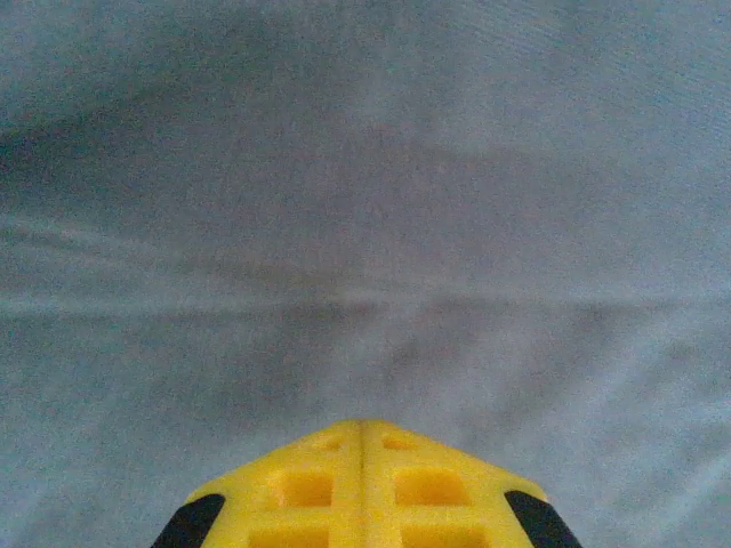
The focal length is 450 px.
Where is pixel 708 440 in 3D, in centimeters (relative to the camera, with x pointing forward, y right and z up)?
(13.1, 10.3, -4.9)

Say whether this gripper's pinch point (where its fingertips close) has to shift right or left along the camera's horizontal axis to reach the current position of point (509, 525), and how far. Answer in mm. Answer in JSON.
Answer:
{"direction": "right", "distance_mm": 18}

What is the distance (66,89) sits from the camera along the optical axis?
0.230 ft

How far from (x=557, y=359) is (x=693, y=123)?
0.059 meters

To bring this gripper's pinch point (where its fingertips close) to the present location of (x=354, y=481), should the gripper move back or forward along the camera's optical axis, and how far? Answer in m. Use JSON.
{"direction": "back", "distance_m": 0.027}

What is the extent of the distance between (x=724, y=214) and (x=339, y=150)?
92 millimetres

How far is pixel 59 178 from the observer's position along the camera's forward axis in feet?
0.243

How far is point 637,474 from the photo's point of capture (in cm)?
13.0

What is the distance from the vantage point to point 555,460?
0.121 metres

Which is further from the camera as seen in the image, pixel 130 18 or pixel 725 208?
pixel 725 208

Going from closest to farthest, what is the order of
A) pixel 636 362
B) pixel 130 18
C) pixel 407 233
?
pixel 130 18
pixel 407 233
pixel 636 362

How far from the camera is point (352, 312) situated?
3.68 inches

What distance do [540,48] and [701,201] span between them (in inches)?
2.15

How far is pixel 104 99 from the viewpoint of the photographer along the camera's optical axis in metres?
0.071

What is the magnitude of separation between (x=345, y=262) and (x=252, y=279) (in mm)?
18

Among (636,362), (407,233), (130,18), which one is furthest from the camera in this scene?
(636,362)

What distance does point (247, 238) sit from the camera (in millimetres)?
84

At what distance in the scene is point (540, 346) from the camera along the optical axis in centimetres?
10.6

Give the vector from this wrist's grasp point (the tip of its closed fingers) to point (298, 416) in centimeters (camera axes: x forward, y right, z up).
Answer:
(0.7, -1.4, 0.4)

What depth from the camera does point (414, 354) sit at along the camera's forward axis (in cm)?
10.0

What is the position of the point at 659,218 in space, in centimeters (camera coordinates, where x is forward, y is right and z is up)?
(10.1, 6.8, 1.3)

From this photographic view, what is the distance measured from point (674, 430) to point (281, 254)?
12.2cm

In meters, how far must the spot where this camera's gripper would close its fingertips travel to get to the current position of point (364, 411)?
0.011

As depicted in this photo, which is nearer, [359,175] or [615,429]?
[359,175]

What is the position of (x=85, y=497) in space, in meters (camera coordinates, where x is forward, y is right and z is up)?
(0.096, -0.059, -0.048)

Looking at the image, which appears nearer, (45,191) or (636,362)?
(45,191)
